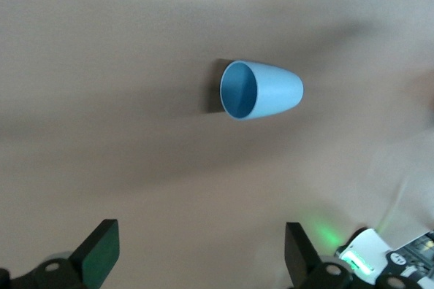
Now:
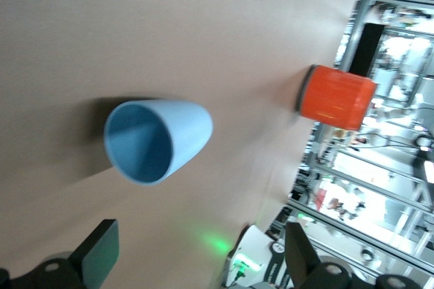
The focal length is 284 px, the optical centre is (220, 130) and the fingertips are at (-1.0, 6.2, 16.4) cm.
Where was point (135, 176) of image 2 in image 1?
[233, 113]
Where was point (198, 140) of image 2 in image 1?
[286, 100]
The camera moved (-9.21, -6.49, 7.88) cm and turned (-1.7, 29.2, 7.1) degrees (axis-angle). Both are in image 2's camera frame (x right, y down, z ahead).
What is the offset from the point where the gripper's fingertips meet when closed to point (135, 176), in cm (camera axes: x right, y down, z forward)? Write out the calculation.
Match in image 1: (233, 113)
Lens distortion: small
Without the rotation = (233, 113) rotated by (1.7, -29.2, -7.1) degrees = (75, 110)
Parallax in y = 110 - 176 = -66 px
Pixels from centre = 110 - 130 = -20 px
Depth = (focal length * move down - pixels from centre * move ahead) / parallax = (284 * (-6.49) - (-20) * 7.88) / (-66) = (-1843.16 - (-157.6)) / (-66) = -1685.56 / (-66) = 25.5 cm
Right of the camera = (x - centre x) * depth / focal length = (135 - 220) * 25.5 / 284 = -7.6 cm
Down from the camera = (y - centre y) * depth / focal length = (176 - 130) * 25.5 / 284 = 4.1 cm
Offset = (right, down, depth) - fingertips = (-7.6, 4.1, 25.5) - (-1.0, 6.2, 16.4) = (-6.6, -2.1, 9.1) cm
Between the fingers? no
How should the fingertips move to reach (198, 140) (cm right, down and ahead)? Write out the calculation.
Match in image 1: (286, 100)
Lens distortion: small
Without the rotation = (286, 100) rotated by (1.7, -29.2, -7.1) degrees = (133, 92)
Parallax in x = 133 - 198 = -65 px
Pixels from centre = 133 - 220 = -87 px
Depth = (focal length * move right - pixels from centre * move ahead) / parallax = (284 * (-9.21) - (-87) * 7.88) / (-65) = (-2615.64 - (-685.56)) / (-65) = -1930.08 / (-65) = 29.7 cm
Right of the camera = (x - centre x) * depth / focal length = (198 - 220) * 29.7 / 284 = -2.3 cm
Down from the camera = (y - centre y) * depth / focal length = (140 - 130) * 29.7 / 284 = 1.0 cm
Offset = (right, down, depth) - fingertips = (-2.3, 1.0, 29.7) - (-1.0, 6.2, 16.4) = (-1.3, -5.2, 13.3) cm
Between the fingers? no
